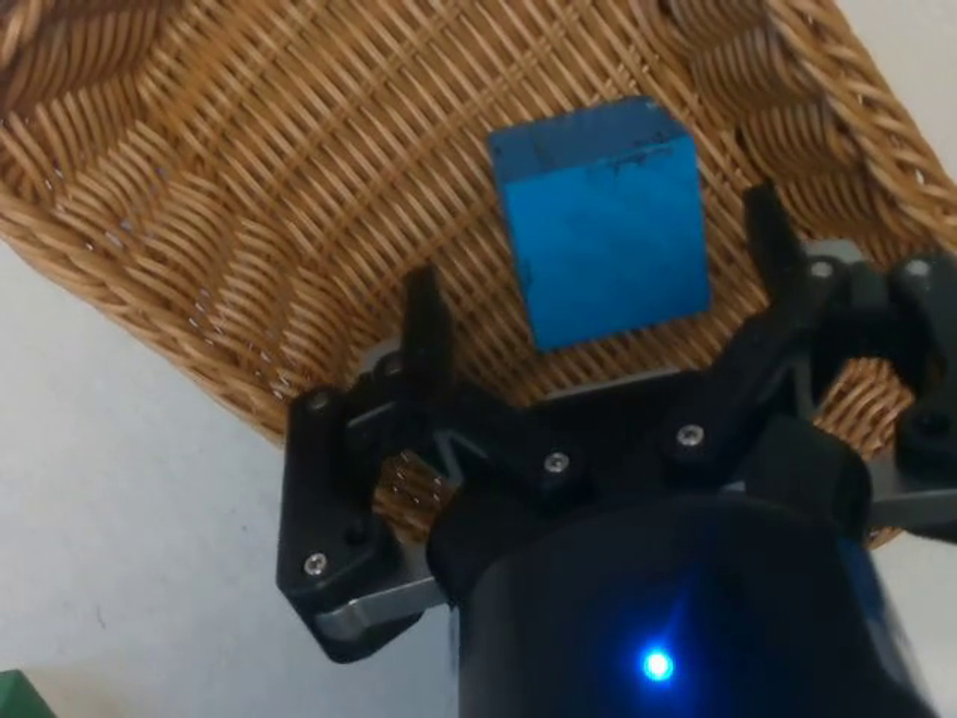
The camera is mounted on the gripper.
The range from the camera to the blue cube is 22.8 cm.
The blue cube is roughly 4.9 cm across.
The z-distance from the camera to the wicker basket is 28.0 cm.
